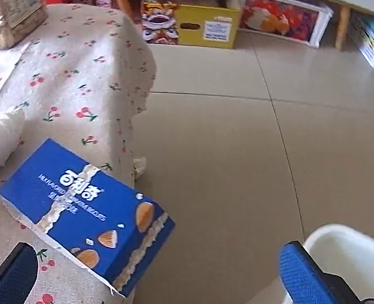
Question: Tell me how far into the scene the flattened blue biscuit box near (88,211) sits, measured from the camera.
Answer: around 0.165 metres

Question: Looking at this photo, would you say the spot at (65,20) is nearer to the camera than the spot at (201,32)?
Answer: yep

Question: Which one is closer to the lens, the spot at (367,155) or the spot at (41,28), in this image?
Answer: the spot at (41,28)

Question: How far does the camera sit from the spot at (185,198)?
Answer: around 0.550 metres

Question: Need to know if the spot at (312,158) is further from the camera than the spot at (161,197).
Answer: yep

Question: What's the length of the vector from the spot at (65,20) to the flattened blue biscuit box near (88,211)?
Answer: around 0.258 metres

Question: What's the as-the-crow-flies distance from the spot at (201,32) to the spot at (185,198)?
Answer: around 0.506 metres

